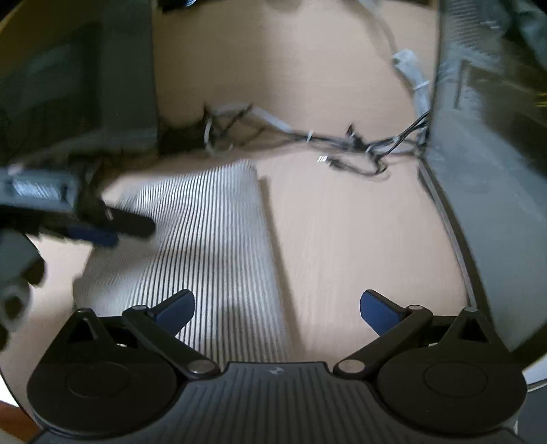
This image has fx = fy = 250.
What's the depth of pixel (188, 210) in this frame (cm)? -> About 26.6 cm
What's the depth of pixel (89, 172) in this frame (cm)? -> About 34.0 cm
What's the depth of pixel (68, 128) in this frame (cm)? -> About 28.4 cm
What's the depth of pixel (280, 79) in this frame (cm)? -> About 39.4 cm
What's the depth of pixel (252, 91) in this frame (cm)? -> About 41.8 cm
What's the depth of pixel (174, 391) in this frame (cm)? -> About 4.6 cm
